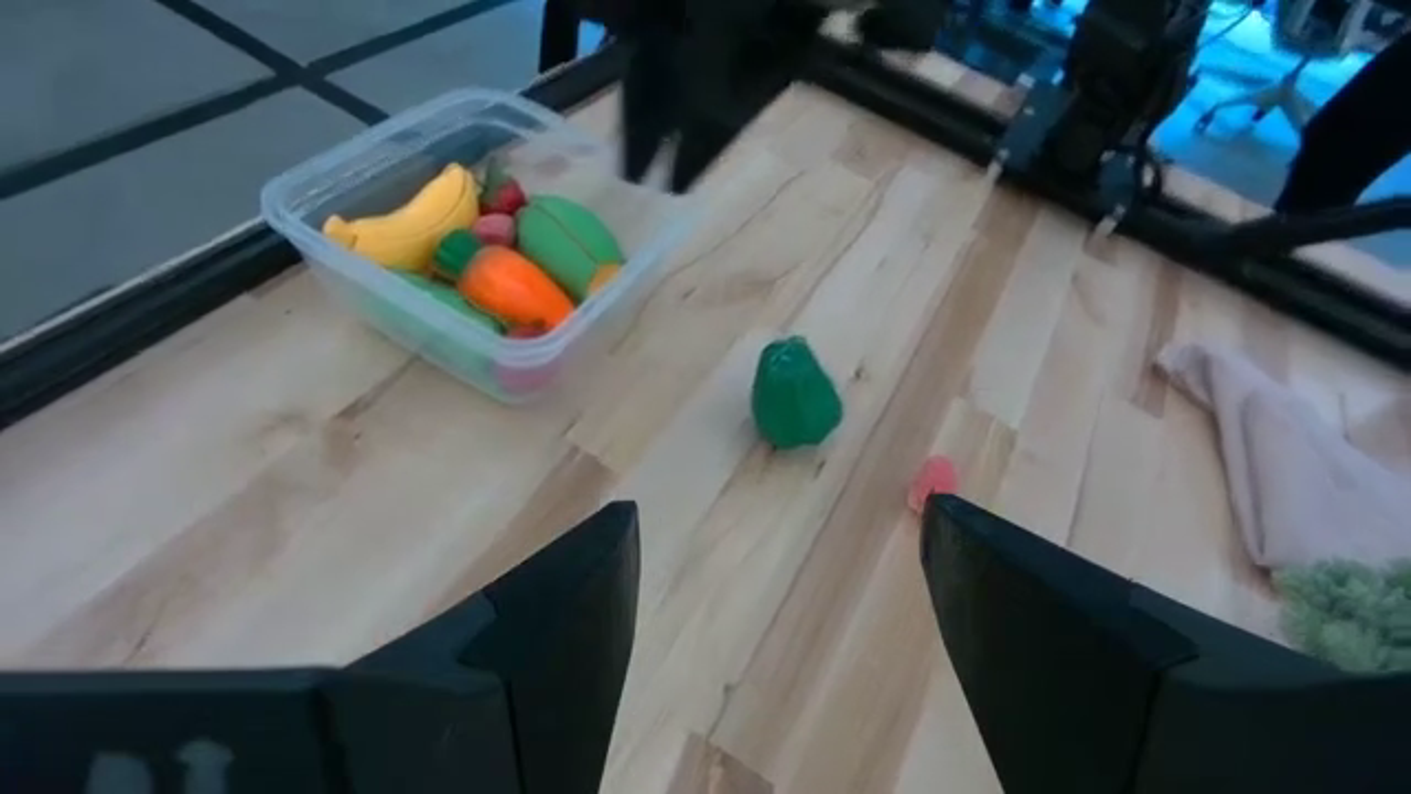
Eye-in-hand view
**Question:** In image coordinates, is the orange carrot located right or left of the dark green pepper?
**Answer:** Left

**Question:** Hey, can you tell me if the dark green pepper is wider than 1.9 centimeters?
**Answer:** Yes

